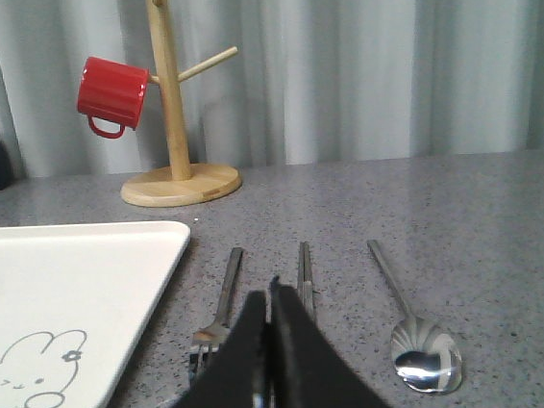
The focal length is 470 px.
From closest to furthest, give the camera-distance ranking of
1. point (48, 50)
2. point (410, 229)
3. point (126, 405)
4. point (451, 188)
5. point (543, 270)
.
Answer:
1. point (126, 405)
2. point (543, 270)
3. point (410, 229)
4. point (451, 188)
5. point (48, 50)

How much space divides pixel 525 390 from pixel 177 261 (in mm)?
250

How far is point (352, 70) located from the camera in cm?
63.5

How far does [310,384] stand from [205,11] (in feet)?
1.94

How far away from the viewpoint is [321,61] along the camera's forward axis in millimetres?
620

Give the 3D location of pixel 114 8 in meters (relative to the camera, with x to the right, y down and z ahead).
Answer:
(-0.201, -0.250, 0.602)

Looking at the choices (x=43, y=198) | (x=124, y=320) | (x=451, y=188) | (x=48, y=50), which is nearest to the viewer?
(x=124, y=320)

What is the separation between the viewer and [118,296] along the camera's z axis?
1.157 ft

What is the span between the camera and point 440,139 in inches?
26.38

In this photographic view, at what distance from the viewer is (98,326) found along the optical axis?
1.041 feet

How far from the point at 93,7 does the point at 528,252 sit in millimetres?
576

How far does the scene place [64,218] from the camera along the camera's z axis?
20.38 inches

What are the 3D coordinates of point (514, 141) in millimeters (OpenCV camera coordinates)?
(331, -85, 657)

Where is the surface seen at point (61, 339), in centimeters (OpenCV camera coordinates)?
(-13.5, 8.7, 30.6)

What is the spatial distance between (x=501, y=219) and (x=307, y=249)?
0.618 feet

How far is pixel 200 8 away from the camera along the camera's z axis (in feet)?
1.95

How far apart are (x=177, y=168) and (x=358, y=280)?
304 millimetres

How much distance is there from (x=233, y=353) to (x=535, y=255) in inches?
14.36

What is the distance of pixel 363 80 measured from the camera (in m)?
0.64

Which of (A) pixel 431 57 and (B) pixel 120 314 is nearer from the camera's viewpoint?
(B) pixel 120 314

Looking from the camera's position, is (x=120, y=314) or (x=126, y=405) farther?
(x=120, y=314)

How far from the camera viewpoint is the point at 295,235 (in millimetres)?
442

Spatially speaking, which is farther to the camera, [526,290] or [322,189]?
[322,189]
